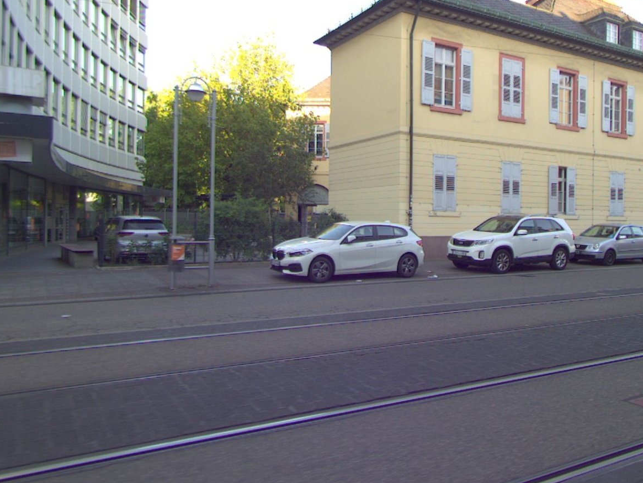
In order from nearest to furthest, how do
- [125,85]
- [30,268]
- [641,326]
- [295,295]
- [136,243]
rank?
[641,326]
[295,295]
[30,268]
[136,243]
[125,85]

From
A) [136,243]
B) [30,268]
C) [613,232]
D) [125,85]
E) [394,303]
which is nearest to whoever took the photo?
[394,303]

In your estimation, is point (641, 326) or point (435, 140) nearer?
point (641, 326)

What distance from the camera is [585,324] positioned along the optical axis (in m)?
7.13

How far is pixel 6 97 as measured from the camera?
497 inches

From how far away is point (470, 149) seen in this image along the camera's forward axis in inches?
821

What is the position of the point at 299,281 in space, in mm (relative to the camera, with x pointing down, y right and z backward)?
(897, -509, -12914)

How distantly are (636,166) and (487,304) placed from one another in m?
21.9

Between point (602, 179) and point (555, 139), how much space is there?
12.0 ft

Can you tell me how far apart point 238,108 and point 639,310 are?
23.8 meters

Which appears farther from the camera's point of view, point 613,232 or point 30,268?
point 613,232

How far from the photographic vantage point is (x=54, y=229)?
2996cm

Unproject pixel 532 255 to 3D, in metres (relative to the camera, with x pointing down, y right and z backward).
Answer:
(0.43, 6.66, -16.89)

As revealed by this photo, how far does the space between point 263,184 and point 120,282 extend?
573 inches

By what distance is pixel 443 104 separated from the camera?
2008cm

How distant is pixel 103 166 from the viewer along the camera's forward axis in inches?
1451

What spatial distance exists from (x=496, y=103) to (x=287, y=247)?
12522 millimetres

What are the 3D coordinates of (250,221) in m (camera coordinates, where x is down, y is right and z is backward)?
(-0.64, -2.25, -17.49)

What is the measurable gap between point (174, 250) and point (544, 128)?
17.6m

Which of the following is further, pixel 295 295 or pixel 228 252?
pixel 228 252

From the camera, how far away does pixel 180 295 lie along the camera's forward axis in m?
10.9

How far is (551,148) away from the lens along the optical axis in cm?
2305

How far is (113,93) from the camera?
38.5 m
